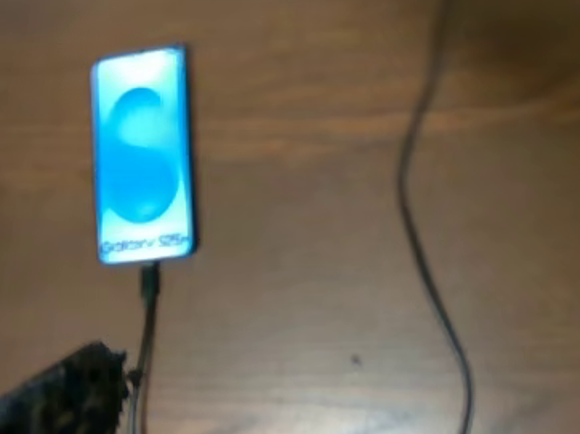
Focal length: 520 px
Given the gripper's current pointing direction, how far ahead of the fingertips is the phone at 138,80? The phone at 138,80 lies ahead of the gripper tips, along the gripper axis, by 30.6 centimeters.
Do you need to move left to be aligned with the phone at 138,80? Yes
